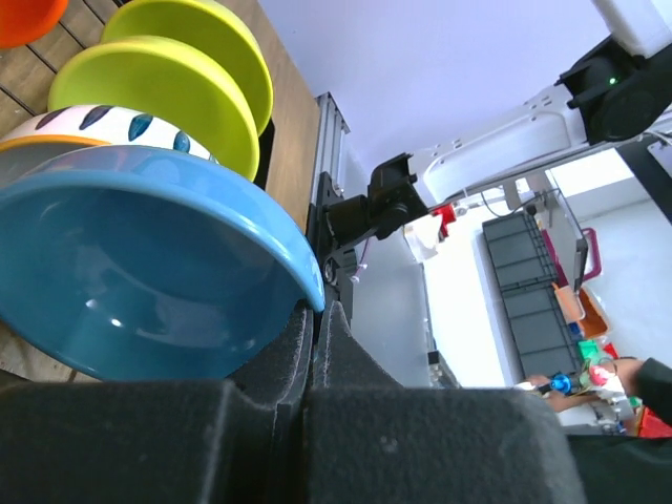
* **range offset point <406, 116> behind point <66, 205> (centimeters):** 66.4
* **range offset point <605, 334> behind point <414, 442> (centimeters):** 215.7
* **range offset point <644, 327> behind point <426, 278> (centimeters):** 116.9
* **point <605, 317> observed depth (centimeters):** 222.1
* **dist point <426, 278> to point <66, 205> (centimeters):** 105.4
